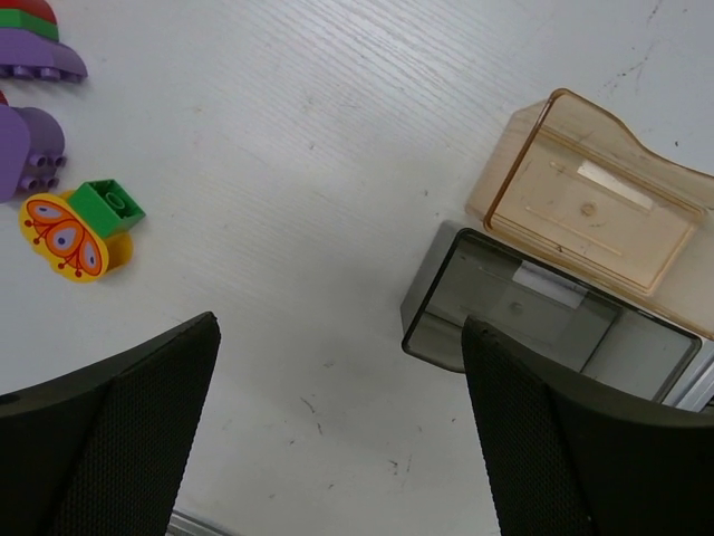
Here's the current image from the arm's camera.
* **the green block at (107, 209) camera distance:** 0.270 m
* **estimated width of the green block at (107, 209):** 0.039 m
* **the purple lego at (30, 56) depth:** 0.248 m
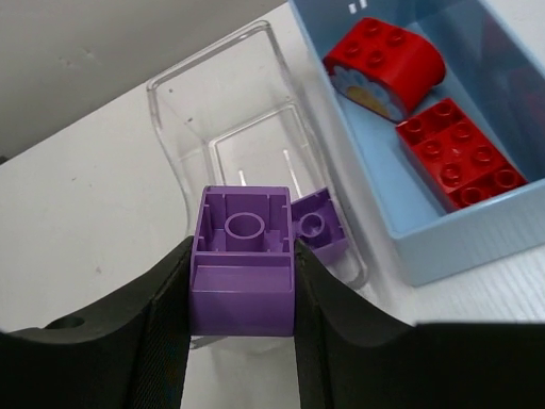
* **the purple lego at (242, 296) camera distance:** 0.121 m
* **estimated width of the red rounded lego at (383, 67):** 0.056 m
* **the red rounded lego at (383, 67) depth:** 0.214 m
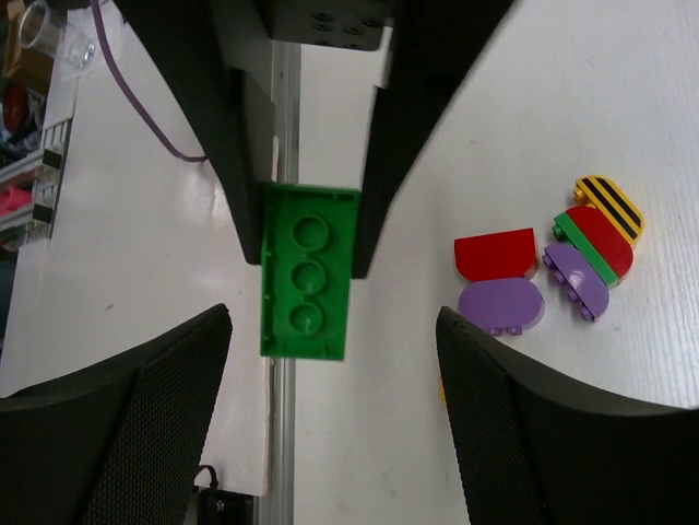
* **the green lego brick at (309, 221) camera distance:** 0.150 m
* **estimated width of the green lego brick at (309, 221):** 0.031 m
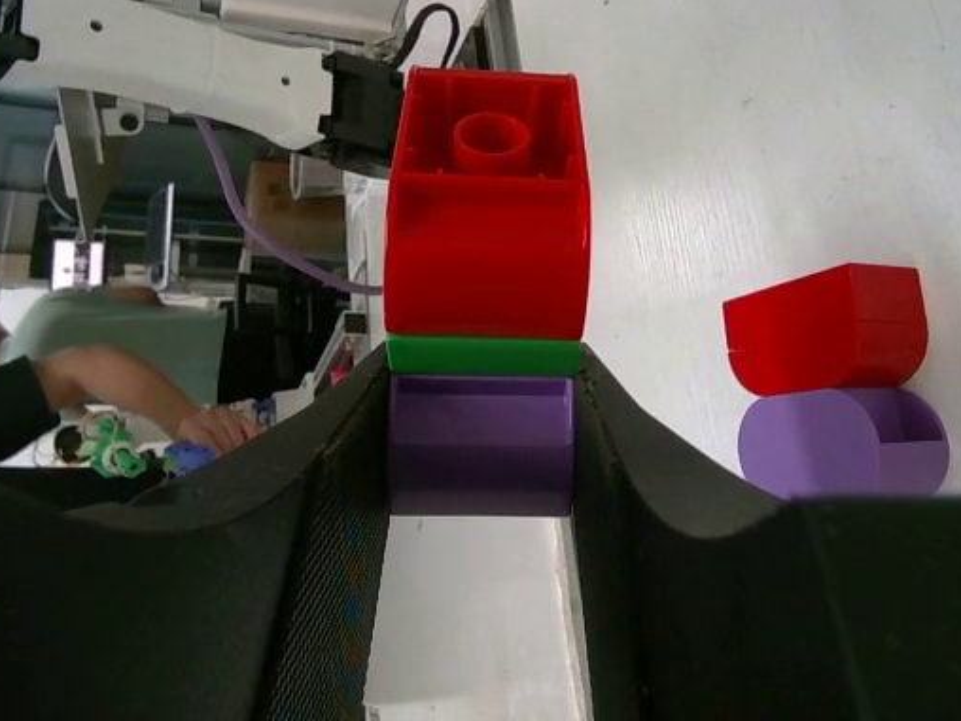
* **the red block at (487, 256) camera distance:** 0.114 m
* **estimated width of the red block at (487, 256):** 0.032 m
